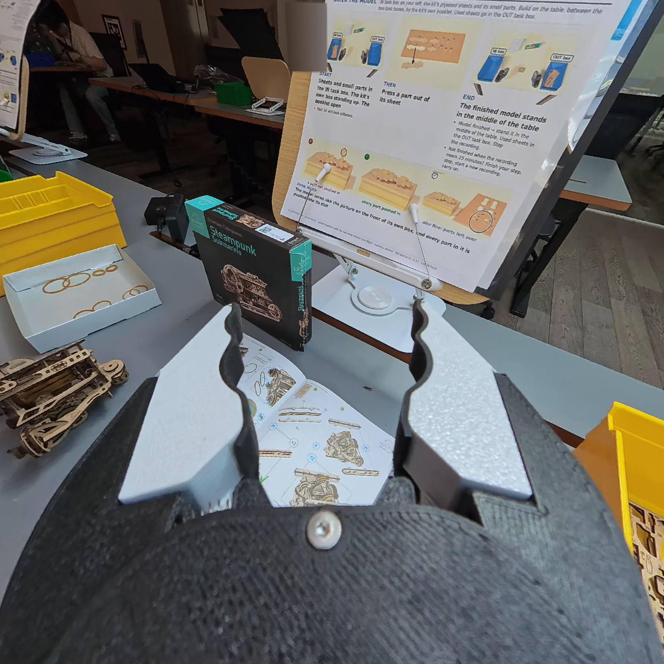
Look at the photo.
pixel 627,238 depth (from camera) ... 264.1 cm.
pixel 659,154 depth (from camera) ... 407.4 cm.
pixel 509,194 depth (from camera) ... 29.1 cm.
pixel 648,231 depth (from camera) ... 278.8 cm.
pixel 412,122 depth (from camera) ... 31.3 cm.
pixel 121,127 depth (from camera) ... 337.8 cm.
